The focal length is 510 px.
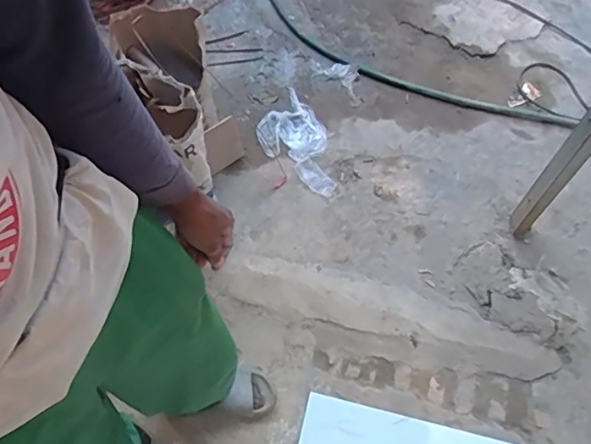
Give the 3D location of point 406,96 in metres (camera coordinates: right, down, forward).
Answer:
(0.400, -0.452, 1.852)

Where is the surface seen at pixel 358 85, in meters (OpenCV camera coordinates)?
(0.225, -0.488, 1.837)

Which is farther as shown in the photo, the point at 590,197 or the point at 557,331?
the point at 590,197

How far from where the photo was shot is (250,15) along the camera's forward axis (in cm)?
202.3

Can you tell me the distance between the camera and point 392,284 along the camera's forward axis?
1.502 m

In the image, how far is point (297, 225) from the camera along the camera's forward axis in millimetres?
1578

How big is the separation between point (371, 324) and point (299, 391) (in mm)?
270

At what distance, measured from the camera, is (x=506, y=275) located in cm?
149.0

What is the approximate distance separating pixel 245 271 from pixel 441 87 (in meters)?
1.035

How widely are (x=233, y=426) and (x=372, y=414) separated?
1.181 feet

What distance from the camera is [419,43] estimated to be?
1.919m

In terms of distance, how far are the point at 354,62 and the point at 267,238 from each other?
76.7 centimetres

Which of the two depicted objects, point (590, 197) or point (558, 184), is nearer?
point (558, 184)

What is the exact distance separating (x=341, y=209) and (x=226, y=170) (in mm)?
390

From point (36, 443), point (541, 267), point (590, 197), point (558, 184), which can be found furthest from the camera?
point (590, 197)

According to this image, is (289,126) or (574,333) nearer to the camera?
(574,333)

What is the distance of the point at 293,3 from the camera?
2085mm

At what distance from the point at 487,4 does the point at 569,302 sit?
4.001 feet

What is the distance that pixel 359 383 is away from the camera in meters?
1.371

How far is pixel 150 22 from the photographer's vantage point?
150.2 centimetres

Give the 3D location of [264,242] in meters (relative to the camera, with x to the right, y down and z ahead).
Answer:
(-0.092, 0.062, 1.539)

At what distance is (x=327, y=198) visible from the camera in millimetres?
1627

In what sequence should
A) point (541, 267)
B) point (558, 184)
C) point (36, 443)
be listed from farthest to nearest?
1. point (541, 267)
2. point (558, 184)
3. point (36, 443)
